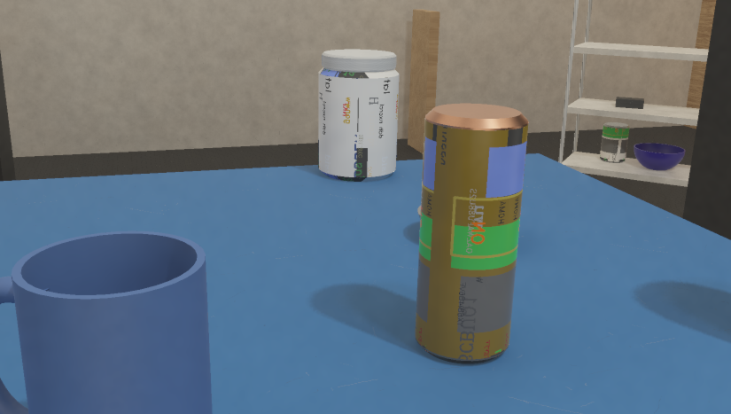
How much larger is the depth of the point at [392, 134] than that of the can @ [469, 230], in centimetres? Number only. 37.5
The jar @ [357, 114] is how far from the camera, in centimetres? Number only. 73.1
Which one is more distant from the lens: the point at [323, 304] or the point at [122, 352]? point at [323, 304]
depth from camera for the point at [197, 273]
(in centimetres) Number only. 26.6
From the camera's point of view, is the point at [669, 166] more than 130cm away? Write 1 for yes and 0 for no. 1
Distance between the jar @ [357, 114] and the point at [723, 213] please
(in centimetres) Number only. 50.3
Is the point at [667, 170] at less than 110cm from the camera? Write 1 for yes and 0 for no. 0
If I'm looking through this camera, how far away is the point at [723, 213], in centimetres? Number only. 93.1
